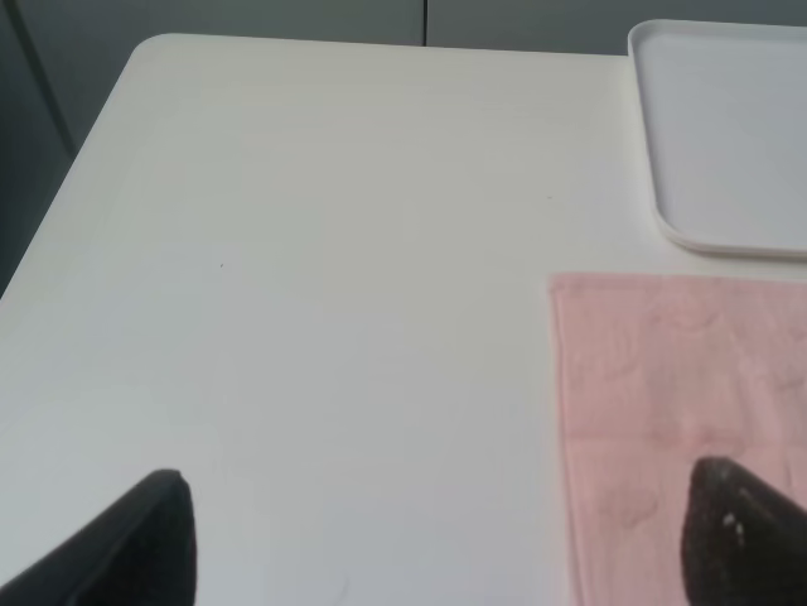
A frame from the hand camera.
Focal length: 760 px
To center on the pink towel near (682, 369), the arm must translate right.
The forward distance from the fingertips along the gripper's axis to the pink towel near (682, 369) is 24.7 centimeters.
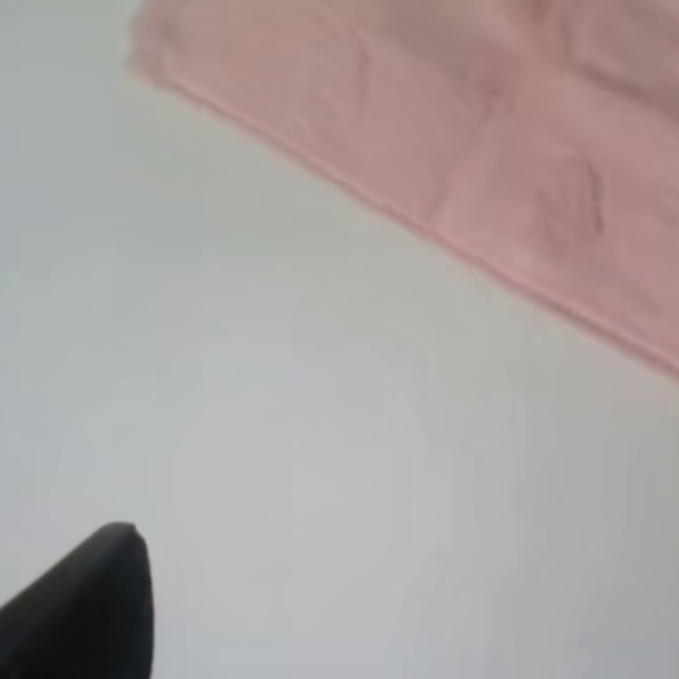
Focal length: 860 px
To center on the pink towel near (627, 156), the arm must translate right.
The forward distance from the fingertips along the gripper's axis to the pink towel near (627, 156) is 16.7 centimeters.
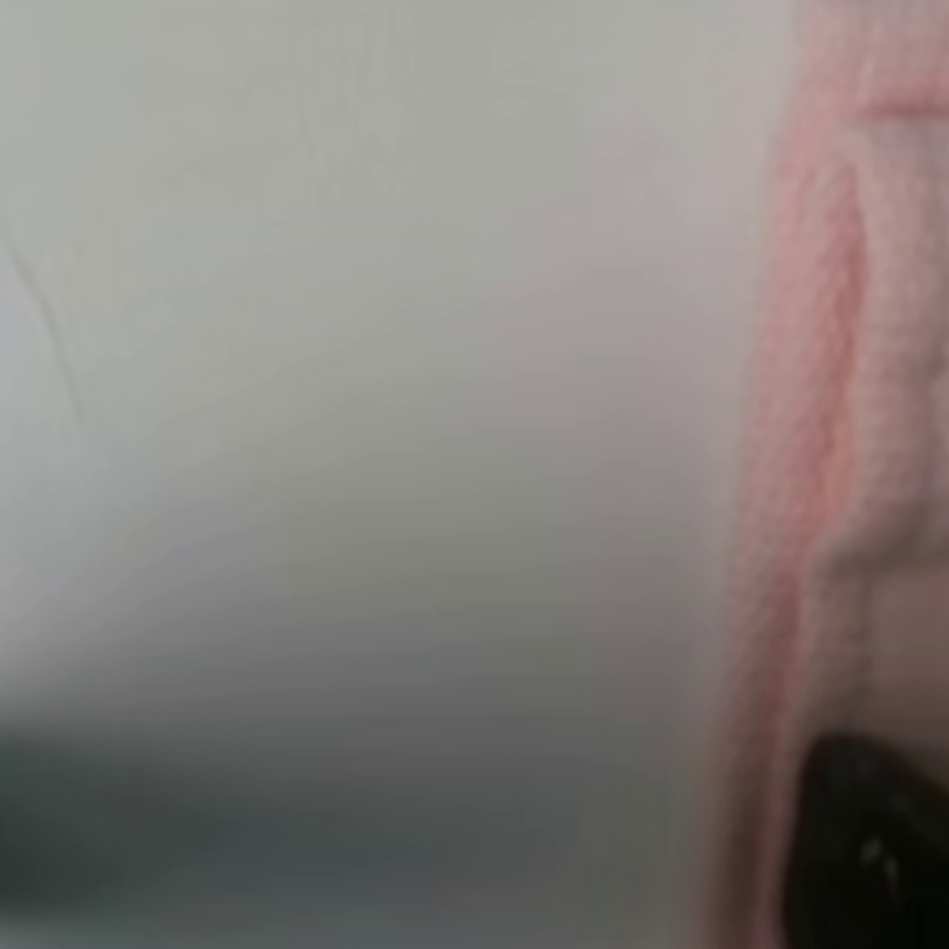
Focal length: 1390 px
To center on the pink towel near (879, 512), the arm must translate right.
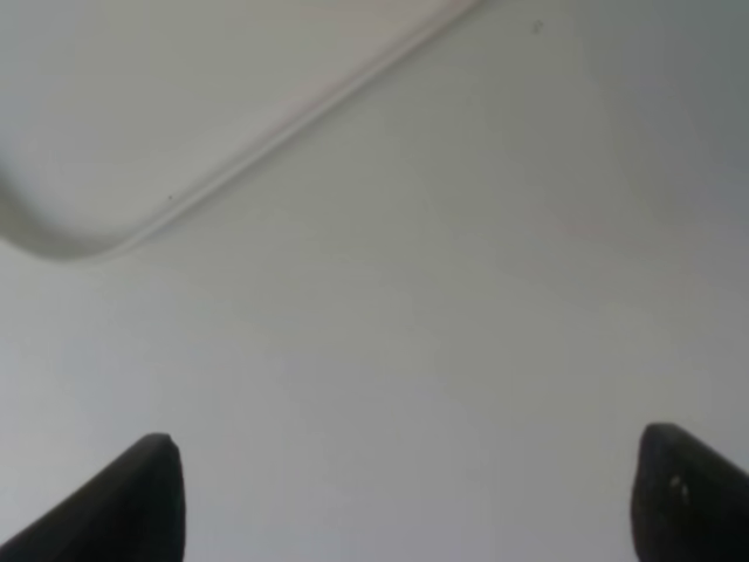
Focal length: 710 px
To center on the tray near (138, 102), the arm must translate left.
